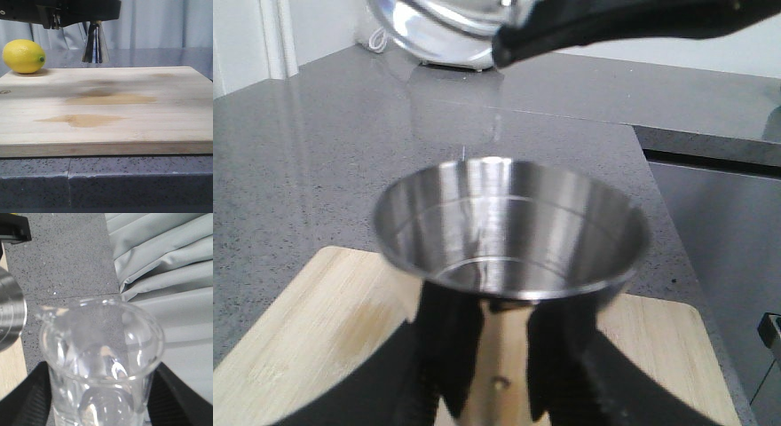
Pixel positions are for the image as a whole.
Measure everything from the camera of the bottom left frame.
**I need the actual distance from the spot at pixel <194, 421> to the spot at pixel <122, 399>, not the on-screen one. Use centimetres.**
2.7 cm

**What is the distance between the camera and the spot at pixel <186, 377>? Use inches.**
22.6 in

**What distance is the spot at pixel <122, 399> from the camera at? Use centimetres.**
9.1 cm

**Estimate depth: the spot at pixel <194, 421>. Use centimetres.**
7.1 cm

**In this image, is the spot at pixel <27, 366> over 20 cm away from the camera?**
yep

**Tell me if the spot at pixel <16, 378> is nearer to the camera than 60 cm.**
yep

